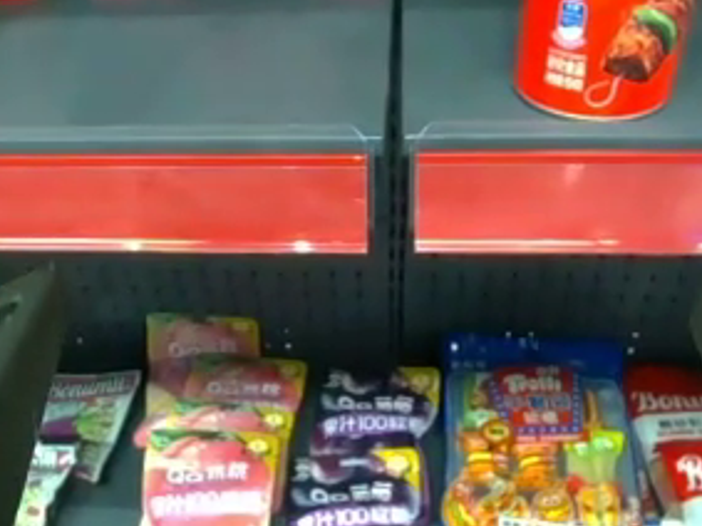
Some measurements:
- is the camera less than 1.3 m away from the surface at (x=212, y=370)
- yep
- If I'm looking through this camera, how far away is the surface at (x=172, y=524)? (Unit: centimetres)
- approximately 62.8 cm
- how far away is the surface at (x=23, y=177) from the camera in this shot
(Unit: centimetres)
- approximately 33.5 cm
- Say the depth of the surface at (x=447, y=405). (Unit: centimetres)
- approximately 70.6 cm
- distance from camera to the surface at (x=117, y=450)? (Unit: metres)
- approximately 0.713 m
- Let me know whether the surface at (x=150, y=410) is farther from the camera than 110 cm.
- nope
